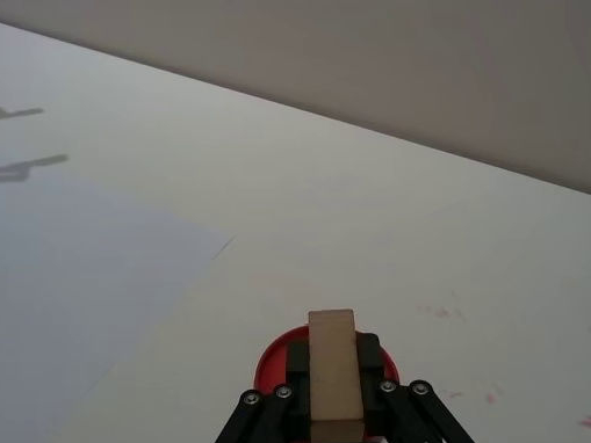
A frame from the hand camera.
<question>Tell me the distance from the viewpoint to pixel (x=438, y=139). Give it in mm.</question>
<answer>approximately 388 millimeters</answer>
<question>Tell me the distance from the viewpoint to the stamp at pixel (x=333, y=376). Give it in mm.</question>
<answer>approximately 149 millimeters</answer>
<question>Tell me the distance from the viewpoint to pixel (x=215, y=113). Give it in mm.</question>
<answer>approximately 408 millimeters</answer>
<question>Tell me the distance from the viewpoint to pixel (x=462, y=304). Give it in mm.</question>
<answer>approximately 252 millimeters</answer>
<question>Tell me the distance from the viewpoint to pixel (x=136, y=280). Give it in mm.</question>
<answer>approximately 256 millimeters</answer>
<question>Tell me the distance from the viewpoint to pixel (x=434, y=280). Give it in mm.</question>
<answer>approximately 266 millimeters</answer>
